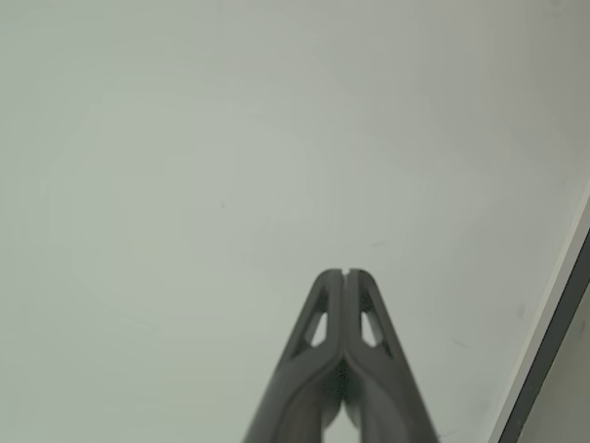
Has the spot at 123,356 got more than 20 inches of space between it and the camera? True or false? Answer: true
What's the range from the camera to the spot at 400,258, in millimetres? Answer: 735 millimetres
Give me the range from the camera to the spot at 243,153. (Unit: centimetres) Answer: 66.4 centimetres
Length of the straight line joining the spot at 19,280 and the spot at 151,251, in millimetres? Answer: 221 millimetres
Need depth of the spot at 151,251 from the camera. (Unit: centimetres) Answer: 74.7 centimetres
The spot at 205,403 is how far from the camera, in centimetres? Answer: 91.1 centimetres
